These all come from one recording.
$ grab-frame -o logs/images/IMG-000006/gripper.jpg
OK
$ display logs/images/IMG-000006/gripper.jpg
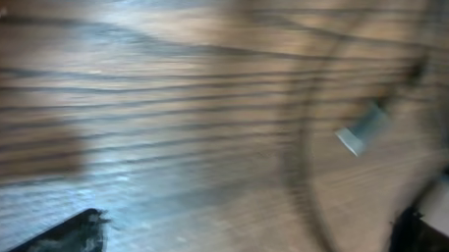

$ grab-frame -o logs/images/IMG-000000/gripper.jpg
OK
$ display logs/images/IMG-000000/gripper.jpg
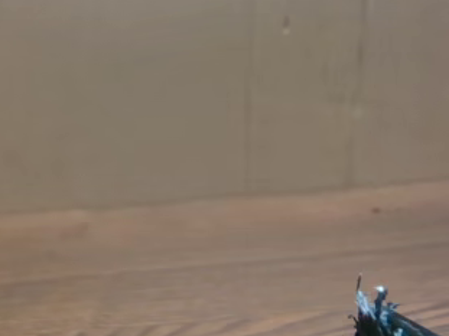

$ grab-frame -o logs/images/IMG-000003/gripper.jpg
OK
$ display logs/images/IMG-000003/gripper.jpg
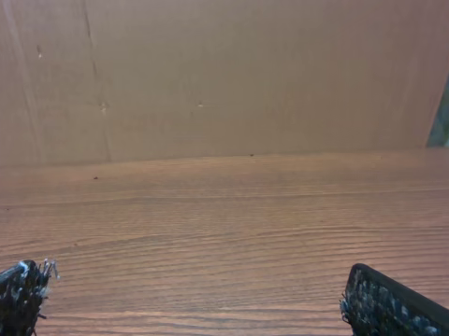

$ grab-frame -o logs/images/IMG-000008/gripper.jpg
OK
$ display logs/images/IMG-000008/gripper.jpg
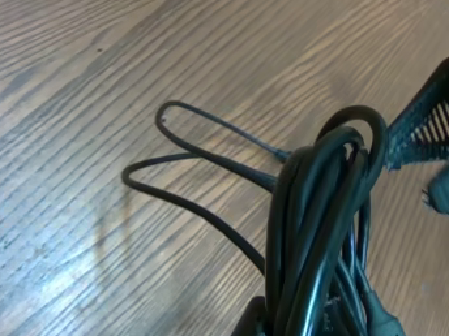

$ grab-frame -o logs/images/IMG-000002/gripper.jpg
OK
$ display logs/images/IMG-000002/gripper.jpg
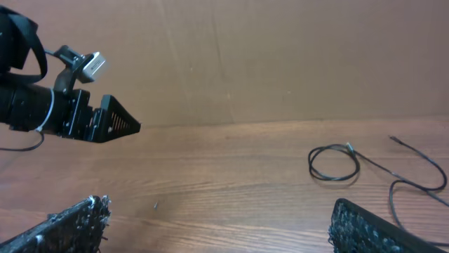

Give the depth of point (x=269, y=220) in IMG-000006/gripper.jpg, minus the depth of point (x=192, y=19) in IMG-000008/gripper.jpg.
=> -246 millimetres
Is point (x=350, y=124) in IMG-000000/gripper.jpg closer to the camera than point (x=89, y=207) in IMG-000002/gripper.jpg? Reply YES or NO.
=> NO
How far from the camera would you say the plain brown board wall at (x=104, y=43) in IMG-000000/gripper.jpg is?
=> 564 millimetres
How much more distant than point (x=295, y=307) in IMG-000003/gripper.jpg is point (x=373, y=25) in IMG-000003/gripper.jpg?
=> 257 millimetres
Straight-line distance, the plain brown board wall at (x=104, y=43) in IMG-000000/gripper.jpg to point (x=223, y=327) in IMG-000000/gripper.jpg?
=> 360 millimetres
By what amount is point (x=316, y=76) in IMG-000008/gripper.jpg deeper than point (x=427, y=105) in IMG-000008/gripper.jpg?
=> 211 millimetres
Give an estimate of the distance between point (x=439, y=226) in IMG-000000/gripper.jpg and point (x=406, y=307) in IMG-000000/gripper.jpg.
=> 175 millimetres
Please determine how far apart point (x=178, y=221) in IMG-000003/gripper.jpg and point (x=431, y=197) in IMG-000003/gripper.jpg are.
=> 386 millimetres
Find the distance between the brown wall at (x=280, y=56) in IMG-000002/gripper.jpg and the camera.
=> 644 millimetres
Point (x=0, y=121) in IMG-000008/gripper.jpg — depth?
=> 315 millimetres
